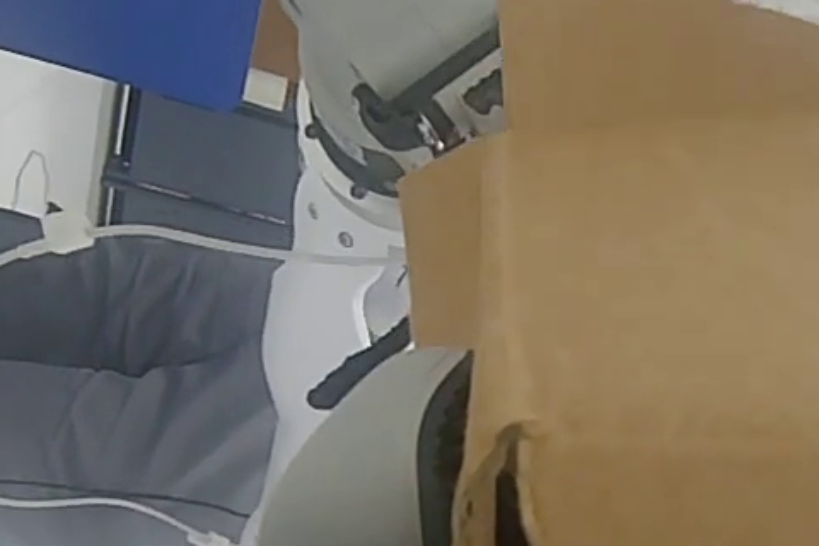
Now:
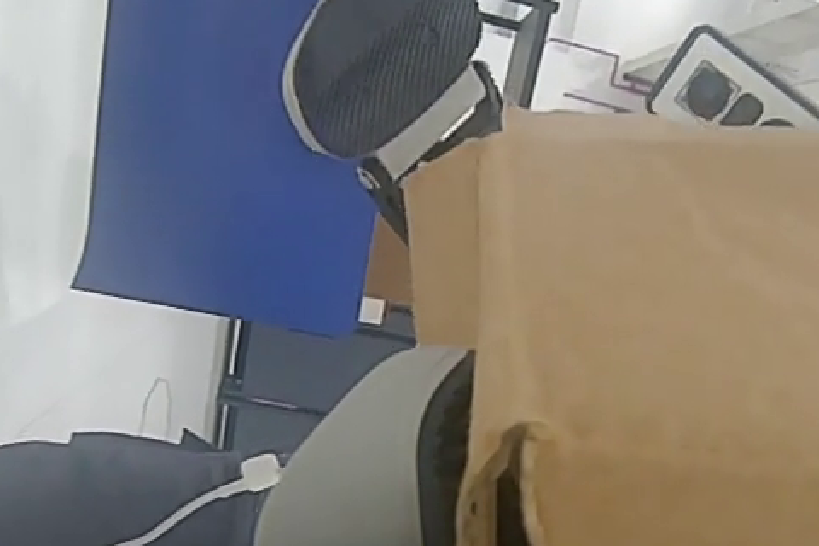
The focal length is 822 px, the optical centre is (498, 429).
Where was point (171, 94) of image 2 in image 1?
out of view
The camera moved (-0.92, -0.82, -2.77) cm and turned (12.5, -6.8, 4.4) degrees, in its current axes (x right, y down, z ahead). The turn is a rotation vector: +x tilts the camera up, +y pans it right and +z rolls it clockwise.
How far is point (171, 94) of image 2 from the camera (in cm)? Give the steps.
In image 1: out of view, so can't triangulate
Estimated depth ≈ 54.8 cm
